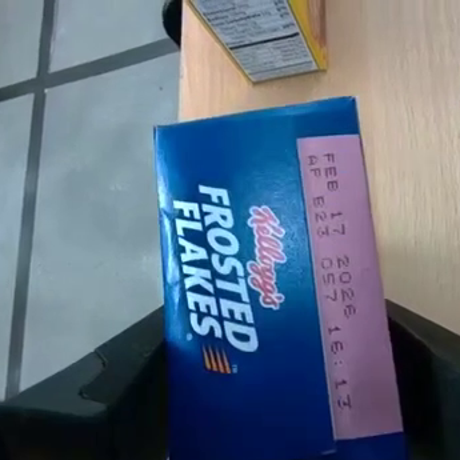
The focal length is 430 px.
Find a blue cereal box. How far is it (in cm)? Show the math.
Location: (286, 400)
Edge pixels: (166, 311), (380, 282)
Apparent size = √((380 − 166)² + (311 − 282)²) = 216 px
True size ≈ 3.9 cm
Depth = focal length × true size / apparent size = 430 × 3.9 / 216 = 7.8 cm
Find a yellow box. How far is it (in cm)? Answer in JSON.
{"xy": [267, 31], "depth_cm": 18.7}
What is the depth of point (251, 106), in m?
0.226
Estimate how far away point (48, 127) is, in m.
1.765
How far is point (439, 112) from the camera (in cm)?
18.8
